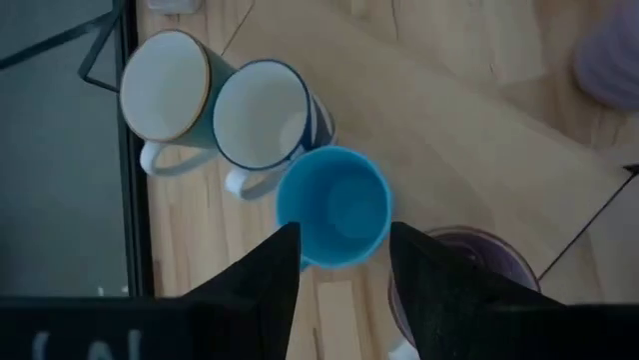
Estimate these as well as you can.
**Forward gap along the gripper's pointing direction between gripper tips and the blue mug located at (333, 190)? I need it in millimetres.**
202

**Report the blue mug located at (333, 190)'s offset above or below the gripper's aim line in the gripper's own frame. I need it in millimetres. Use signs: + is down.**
60

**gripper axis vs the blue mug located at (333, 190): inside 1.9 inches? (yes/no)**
no

